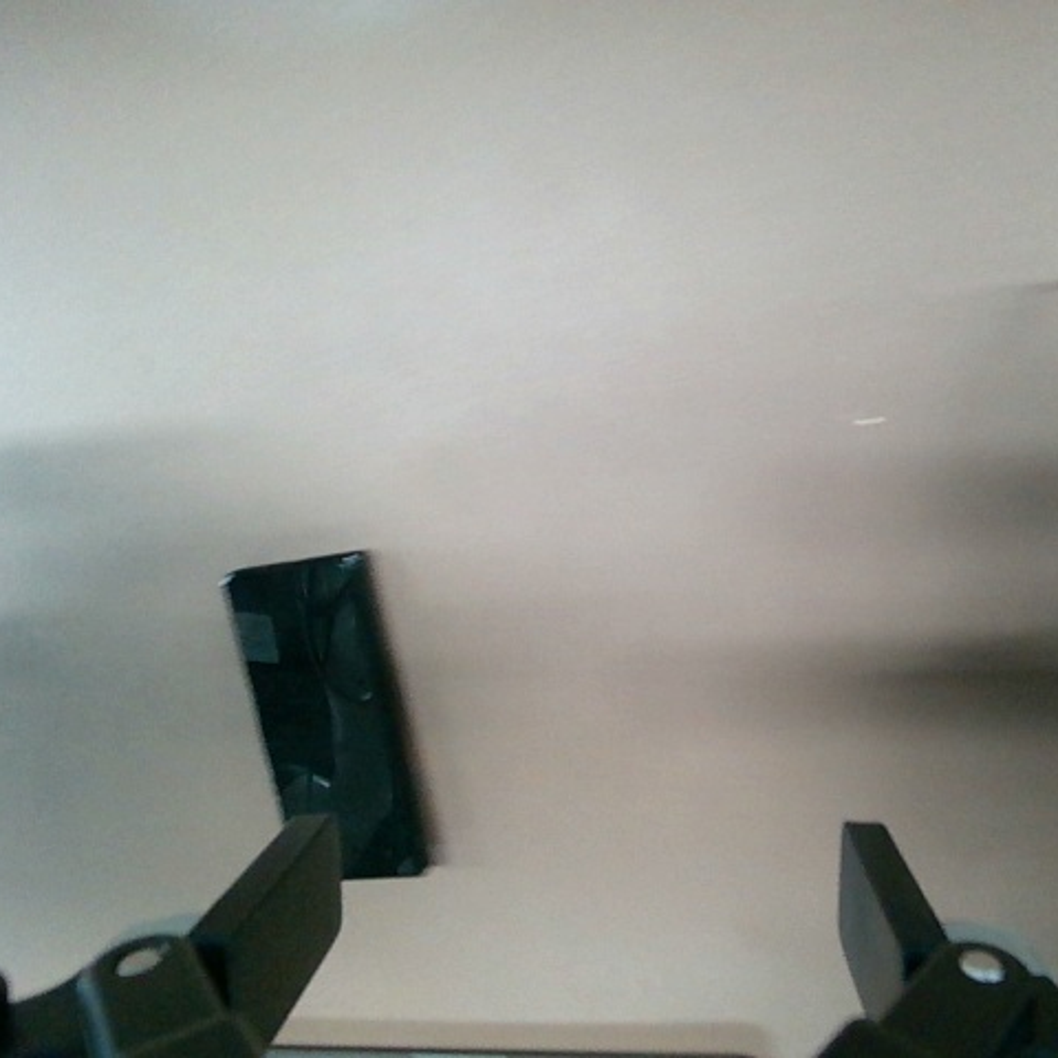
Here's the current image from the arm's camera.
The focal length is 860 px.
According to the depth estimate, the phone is 40.1 centimetres from the camera.
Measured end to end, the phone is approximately 15.8 centimetres.
